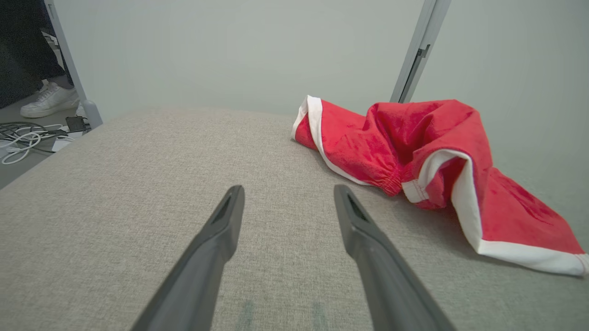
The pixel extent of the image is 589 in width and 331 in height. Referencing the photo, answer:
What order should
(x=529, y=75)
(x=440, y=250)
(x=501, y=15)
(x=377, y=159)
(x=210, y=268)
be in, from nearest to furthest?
(x=210, y=268), (x=440, y=250), (x=377, y=159), (x=501, y=15), (x=529, y=75)

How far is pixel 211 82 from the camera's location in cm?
67.4

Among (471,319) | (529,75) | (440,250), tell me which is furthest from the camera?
(529,75)

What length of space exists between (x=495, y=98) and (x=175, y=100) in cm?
100.8

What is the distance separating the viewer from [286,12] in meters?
0.572

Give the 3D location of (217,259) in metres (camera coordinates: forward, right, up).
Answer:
(0.073, -0.025, -0.027)

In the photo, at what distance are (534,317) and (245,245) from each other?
23.5cm

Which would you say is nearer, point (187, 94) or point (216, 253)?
point (216, 253)

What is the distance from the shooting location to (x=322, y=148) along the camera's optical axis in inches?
10.68

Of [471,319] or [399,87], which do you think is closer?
[471,319]

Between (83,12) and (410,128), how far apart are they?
84.5cm

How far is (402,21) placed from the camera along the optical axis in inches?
22.84

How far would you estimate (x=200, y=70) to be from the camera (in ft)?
2.147

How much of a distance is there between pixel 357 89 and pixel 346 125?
44.6 cm

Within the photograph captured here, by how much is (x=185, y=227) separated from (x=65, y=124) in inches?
52.98

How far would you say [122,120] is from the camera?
37.7cm

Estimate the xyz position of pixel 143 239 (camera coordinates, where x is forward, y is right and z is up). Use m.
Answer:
(0.183, -0.124, -0.053)

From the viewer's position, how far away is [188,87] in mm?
684

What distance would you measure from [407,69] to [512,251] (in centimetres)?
61.3

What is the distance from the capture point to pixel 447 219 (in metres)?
0.230

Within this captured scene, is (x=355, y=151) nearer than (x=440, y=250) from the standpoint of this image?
No

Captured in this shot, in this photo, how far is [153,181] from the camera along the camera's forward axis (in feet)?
0.783

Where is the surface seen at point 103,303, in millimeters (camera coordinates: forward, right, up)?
(146, -128, -87)
